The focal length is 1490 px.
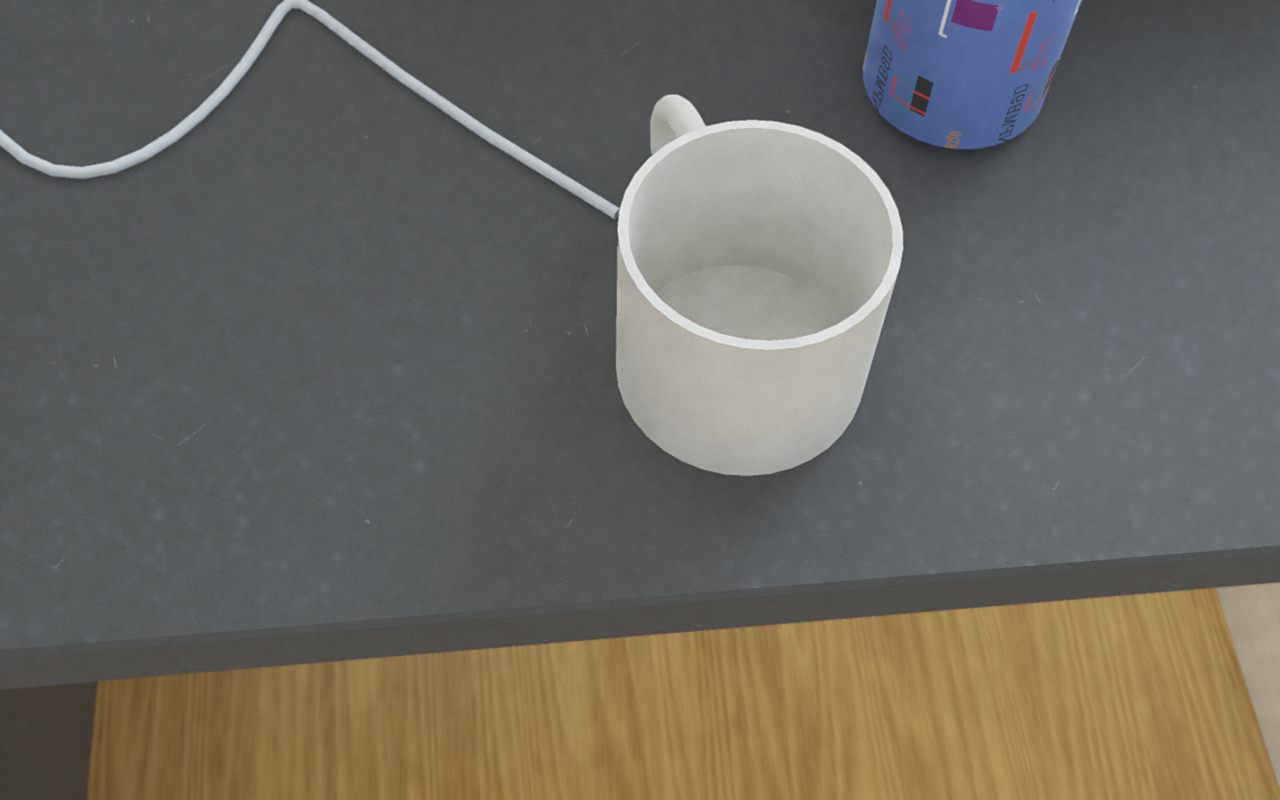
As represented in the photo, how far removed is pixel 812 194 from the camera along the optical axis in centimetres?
49.0

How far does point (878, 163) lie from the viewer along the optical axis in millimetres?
565

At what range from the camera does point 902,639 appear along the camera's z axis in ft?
4.60

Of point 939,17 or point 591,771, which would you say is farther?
point 591,771

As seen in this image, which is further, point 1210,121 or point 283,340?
point 1210,121

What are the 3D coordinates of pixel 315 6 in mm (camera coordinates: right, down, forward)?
(-130, -157, 595)

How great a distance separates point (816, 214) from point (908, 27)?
0.08 m

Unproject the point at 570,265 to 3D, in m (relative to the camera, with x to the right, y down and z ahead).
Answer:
(-0.025, -0.049, 0.538)

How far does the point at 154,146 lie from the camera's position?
55.7cm

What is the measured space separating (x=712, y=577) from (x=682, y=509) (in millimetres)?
26

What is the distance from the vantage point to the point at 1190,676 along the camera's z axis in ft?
4.56

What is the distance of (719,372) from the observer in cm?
44.3

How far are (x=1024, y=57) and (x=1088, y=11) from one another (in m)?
0.11

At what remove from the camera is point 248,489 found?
0.49m

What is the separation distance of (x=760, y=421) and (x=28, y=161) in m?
0.29

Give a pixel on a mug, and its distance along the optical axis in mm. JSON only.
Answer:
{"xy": [749, 273], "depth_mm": 533}

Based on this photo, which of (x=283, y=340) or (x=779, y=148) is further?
(x=283, y=340)

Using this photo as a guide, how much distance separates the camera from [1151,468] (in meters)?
0.50
